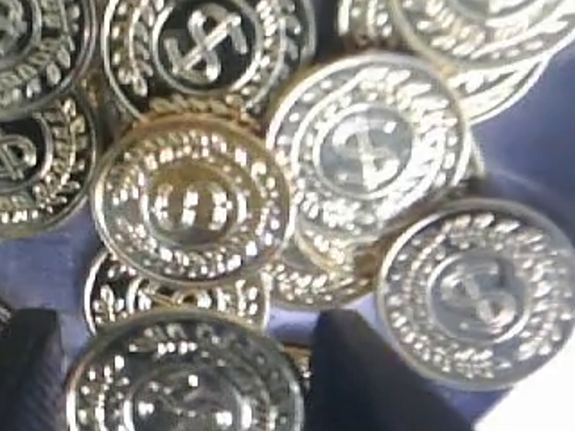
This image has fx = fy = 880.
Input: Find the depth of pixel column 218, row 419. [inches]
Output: 5
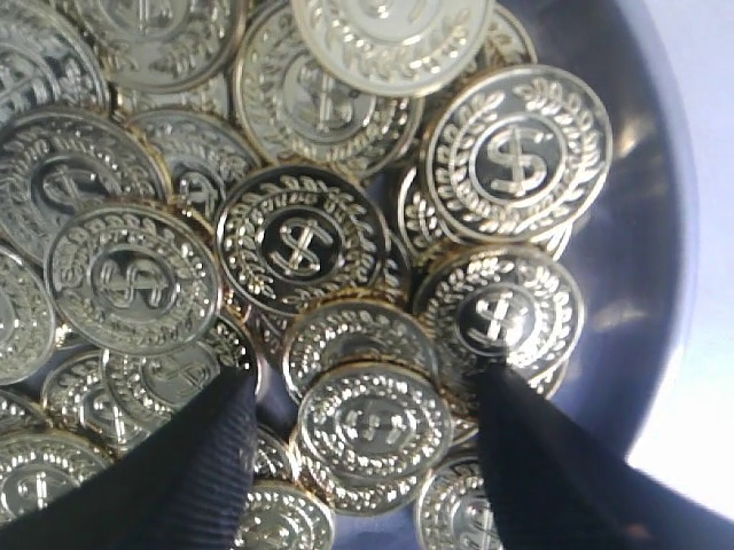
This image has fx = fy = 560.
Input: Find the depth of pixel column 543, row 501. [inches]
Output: 3
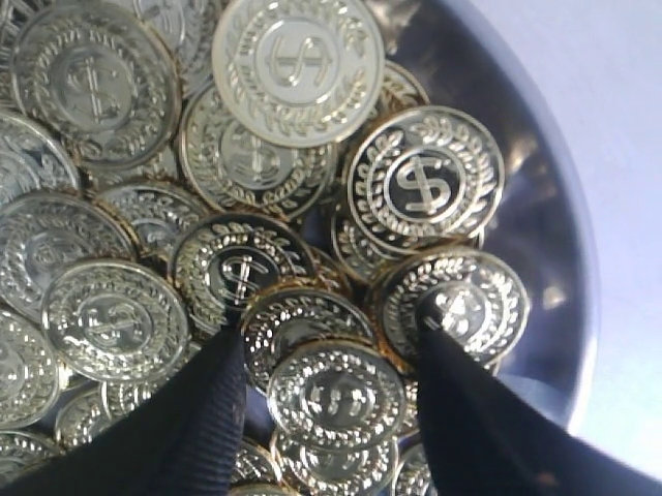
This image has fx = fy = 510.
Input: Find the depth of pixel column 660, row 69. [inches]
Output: 4
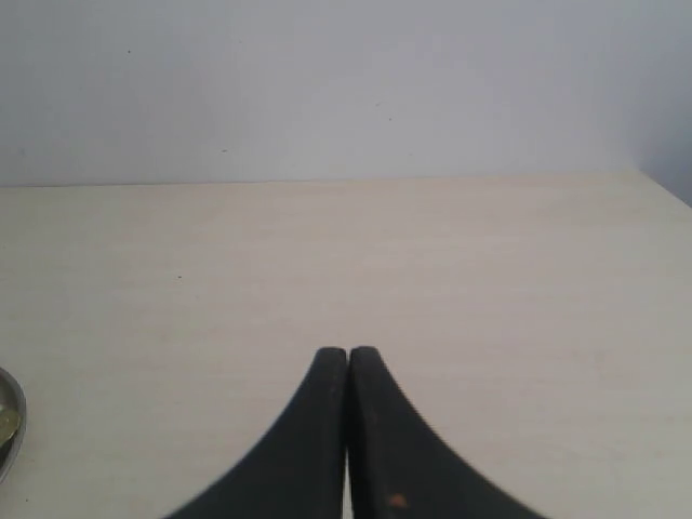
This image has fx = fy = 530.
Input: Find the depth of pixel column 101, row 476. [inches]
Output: 12
